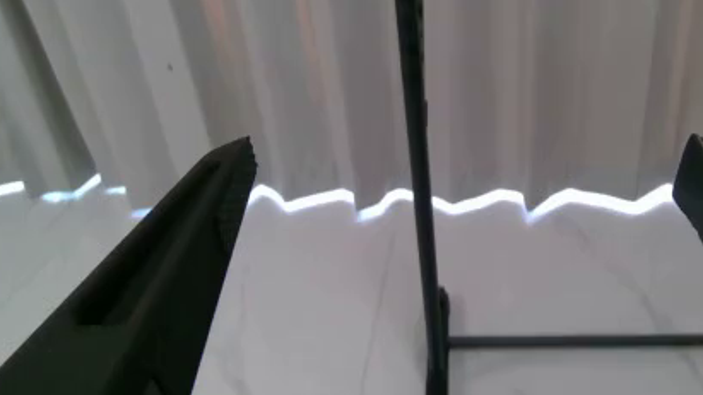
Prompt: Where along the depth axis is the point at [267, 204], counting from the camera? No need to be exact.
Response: Around 5 feet.

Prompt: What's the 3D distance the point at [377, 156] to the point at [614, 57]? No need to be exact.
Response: Around 2 feet.

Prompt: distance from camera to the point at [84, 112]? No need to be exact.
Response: Around 5 feet.

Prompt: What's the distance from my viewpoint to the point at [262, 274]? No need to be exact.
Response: Around 4 feet.

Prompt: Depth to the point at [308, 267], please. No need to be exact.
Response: Around 4 feet.

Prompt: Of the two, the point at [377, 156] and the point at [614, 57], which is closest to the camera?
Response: The point at [614, 57].

